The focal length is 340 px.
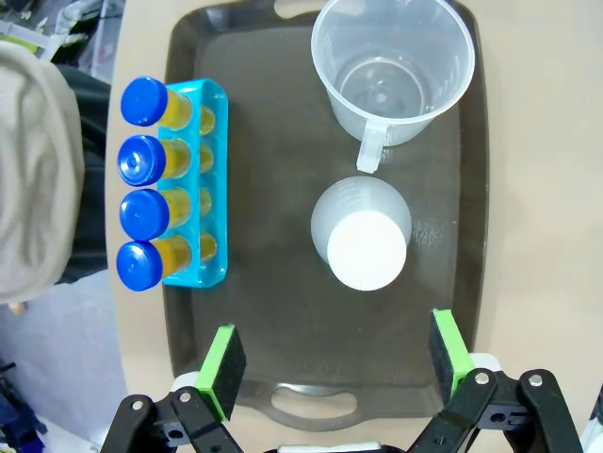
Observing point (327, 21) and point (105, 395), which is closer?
point (327, 21)

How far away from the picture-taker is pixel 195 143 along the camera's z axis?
0.251 meters

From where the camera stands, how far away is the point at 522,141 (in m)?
0.267

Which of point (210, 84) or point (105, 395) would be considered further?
point (105, 395)

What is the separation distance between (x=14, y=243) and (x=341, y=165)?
37.3cm

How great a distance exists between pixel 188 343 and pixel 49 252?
0.744 ft

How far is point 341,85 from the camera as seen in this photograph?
28.2 centimetres

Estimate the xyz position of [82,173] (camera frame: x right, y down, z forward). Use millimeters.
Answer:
(-289, -77, 377)

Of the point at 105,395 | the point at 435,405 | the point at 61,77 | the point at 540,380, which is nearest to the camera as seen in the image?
the point at 540,380

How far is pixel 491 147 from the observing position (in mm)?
274

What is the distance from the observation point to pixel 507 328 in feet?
0.943

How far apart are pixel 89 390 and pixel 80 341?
0.314 meters

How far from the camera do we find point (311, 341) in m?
0.315

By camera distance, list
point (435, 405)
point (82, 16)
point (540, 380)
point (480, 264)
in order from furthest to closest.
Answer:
point (82, 16), point (435, 405), point (480, 264), point (540, 380)

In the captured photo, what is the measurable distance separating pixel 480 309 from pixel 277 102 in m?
0.255

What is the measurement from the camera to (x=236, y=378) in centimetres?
13.1

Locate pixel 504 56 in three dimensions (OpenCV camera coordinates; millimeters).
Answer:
(193, -169, 259)

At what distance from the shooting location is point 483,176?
251 millimetres

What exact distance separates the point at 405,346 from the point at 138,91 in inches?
12.03

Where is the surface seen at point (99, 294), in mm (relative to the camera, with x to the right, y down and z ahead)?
(-983, 301, 1426)

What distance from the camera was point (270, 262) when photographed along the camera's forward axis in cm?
31.2

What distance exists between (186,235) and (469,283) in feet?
0.786

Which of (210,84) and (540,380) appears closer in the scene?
(540,380)
